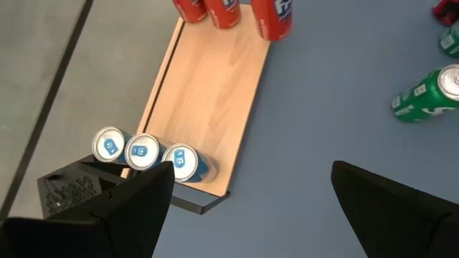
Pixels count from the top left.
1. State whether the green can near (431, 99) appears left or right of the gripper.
right
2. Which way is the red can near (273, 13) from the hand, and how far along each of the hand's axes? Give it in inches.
Roughly 2.1 inches right, 4.1 inches up and 11.9 inches forward.
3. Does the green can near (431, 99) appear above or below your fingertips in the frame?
The green can near (431, 99) appears above the fingertips in the frame.
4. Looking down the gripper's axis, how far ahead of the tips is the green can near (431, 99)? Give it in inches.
Something like 9.7 inches.
